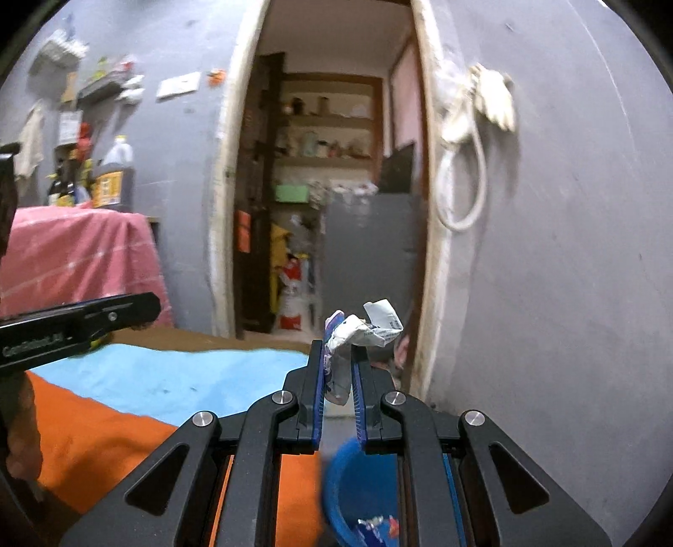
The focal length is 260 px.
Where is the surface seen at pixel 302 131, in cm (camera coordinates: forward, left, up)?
(185.7, 25.5, 121.5)

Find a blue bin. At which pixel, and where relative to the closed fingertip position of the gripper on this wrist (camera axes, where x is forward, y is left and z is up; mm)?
(361, 488), offset (171, -43, -282)

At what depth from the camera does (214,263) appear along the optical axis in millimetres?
751

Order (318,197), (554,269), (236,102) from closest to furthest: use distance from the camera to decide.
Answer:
(554,269)
(236,102)
(318,197)

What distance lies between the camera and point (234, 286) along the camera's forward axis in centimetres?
84.7

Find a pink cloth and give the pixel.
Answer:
(75, 261)

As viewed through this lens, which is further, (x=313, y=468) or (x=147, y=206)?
(x=147, y=206)

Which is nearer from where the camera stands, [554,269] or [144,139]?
[554,269]

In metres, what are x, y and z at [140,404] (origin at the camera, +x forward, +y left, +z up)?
(0.215, 0.228, -0.146)

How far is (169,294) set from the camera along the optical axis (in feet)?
2.441

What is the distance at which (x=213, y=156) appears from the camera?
2.245 ft

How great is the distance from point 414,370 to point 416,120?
1.335 m

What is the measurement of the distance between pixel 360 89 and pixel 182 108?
1.723 meters

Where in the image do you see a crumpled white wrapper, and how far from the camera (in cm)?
(361,330), 10.2 cm

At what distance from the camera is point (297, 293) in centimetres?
169.0

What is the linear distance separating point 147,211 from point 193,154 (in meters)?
0.250

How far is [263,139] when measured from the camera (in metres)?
1.450

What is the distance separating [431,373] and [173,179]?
1135mm

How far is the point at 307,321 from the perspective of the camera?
1729 mm

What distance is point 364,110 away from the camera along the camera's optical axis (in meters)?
1.837
